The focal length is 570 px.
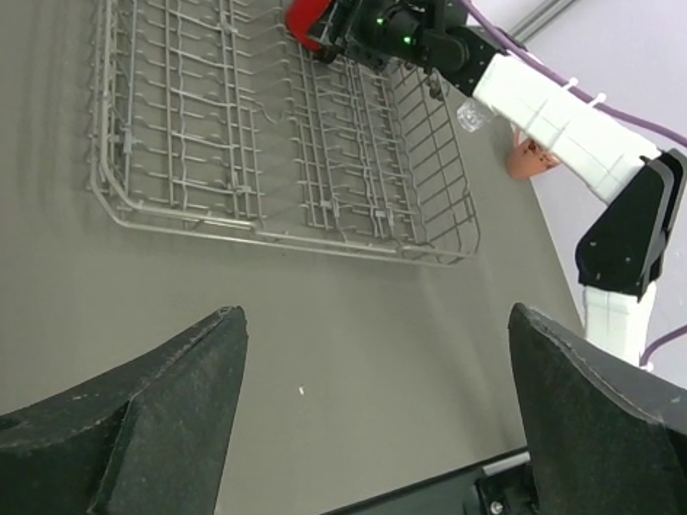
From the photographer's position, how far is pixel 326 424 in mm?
592

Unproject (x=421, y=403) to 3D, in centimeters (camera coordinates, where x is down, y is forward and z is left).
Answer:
(17.3, 67.3, -9.3)

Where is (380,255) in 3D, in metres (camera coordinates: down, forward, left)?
(-0.003, 0.726, -0.048)

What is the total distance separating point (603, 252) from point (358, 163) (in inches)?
13.92

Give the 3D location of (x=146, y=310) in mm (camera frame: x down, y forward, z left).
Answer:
(49, 532, 180)

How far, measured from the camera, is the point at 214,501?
0.13m

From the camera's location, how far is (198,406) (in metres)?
0.11

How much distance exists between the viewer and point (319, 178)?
2.334 ft

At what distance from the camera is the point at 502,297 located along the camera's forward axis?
2.748ft

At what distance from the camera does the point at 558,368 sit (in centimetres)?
10.7

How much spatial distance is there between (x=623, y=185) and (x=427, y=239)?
1.054 feet

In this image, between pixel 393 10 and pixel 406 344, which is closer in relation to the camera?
pixel 393 10

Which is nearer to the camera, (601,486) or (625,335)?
(601,486)

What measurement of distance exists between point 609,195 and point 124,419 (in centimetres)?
51.2

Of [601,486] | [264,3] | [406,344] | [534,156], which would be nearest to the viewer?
[601,486]

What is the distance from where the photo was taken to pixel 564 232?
3.216 feet

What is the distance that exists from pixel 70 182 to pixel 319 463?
0.36m

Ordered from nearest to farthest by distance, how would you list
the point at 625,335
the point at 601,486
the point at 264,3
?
the point at 601,486 < the point at 625,335 < the point at 264,3

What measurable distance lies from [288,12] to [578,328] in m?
0.67

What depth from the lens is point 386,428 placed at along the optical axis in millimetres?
631

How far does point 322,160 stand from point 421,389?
310 mm

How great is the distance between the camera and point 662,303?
87.4 centimetres

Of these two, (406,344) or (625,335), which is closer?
(625,335)
